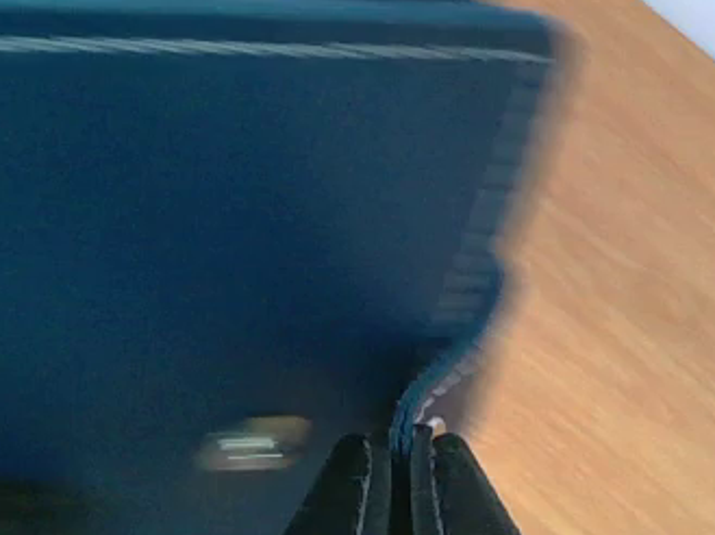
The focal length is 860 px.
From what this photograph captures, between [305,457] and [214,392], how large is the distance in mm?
19

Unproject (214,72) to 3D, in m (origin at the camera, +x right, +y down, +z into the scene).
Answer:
(-0.011, -0.016, 0.067)

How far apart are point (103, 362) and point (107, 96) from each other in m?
0.029

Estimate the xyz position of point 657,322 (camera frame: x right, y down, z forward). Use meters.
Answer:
(0.166, 0.030, 0.471)

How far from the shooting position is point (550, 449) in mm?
435

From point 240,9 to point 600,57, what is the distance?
49.0cm

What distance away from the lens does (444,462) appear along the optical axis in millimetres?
85

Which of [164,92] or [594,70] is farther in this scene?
[594,70]

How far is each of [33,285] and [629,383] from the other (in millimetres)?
423

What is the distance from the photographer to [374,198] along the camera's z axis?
3.20 inches

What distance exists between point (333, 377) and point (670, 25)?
0.518 m

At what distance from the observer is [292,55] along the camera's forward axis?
0.069 metres

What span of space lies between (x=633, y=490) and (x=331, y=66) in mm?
415

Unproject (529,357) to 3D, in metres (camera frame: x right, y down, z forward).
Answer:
(0.089, 0.046, 0.446)

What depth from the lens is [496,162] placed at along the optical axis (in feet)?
0.274

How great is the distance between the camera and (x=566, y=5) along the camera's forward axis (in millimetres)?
522

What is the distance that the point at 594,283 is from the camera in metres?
0.468

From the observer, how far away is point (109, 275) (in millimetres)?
77

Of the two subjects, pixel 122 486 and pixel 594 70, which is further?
pixel 594 70

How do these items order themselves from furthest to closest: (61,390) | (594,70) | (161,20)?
(594,70)
(61,390)
(161,20)

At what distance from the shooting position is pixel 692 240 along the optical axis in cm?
49.2

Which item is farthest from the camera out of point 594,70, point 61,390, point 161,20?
point 594,70
